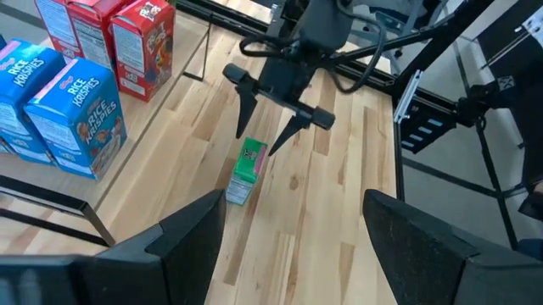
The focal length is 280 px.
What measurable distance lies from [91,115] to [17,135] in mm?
79

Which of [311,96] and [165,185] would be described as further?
[311,96]

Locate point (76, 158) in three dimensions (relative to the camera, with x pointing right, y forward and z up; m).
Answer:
(-0.207, 0.287, -0.003)

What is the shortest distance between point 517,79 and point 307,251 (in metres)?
0.76

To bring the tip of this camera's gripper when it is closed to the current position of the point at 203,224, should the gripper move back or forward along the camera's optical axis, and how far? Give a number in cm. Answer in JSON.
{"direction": "back", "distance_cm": 3.0}

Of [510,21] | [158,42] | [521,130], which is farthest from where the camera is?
[510,21]

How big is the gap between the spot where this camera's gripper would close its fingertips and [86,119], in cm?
24.7

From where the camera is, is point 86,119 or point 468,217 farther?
point 468,217

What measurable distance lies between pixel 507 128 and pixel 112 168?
11.147ft

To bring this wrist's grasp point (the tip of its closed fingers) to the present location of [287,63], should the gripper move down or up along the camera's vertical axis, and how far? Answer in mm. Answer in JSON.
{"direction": "up", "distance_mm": 144}

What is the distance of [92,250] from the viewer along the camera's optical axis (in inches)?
16.49

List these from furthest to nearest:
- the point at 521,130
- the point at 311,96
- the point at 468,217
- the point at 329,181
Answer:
the point at 521,130
the point at 468,217
the point at 311,96
the point at 329,181

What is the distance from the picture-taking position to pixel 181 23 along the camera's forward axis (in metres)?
0.52

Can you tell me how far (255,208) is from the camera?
53.4 cm

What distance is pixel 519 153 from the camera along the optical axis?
2477mm

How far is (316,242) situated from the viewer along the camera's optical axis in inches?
21.05

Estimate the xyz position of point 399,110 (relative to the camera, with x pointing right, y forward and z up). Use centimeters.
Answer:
(36.4, 79.2, 12.8)

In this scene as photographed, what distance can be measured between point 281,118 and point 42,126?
48.5cm

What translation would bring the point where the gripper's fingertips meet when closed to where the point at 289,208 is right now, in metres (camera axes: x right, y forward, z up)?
(0.023, 0.445, -0.090)

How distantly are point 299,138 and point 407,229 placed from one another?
58.2cm

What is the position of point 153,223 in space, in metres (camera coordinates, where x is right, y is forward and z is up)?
(-0.205, 0.466, -0.117)

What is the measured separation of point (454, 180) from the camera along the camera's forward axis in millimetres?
2064

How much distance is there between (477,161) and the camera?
2269 mm

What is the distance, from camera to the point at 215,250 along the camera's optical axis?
92 mm

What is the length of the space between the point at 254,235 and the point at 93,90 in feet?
1.16

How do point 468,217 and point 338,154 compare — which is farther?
point 468,217

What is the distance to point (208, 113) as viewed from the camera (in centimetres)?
61.3
